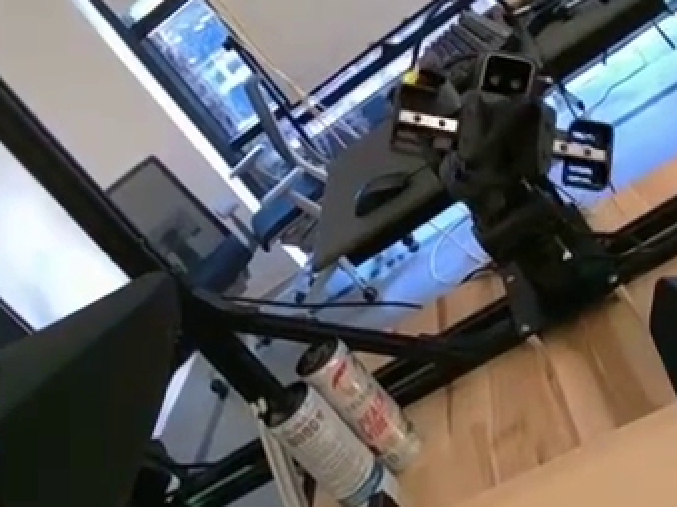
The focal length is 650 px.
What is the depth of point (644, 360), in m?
0.602
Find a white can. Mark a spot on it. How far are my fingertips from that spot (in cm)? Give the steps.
Where the fingertips would meet: at (433, 300), depth ≈ 10.9 cm
White can: at (306, 426), depth ≈ 61.2 cm
Ahead = object depth - fingertip depth = 61.2 - 10.9 = 50.3 cm
Right of the fingertips ≈ -7.1 cm
Down from the fingertips ≈ 20.4 cm
Total distance = sqrt(ahead^2 + right^2 + down^2) = sqrt(50.3^2 + (-7.1)^2 + 20.4^2) = 54.7 cm
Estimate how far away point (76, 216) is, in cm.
69.5
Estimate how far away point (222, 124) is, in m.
3.797
